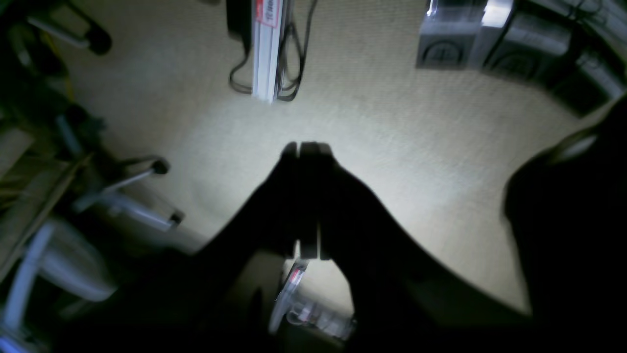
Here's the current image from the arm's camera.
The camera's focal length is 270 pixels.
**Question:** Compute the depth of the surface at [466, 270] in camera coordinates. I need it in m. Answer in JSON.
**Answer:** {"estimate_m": 0.915}

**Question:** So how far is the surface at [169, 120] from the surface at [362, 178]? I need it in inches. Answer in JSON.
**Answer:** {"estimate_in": 27.1}

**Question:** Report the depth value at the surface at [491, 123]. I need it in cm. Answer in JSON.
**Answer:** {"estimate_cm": 58.0}

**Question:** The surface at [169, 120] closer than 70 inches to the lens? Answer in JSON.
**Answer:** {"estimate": true}

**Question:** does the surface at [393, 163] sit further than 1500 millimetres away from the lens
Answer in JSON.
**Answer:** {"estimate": false}

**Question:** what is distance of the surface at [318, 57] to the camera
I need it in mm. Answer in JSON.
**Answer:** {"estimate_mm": 612}

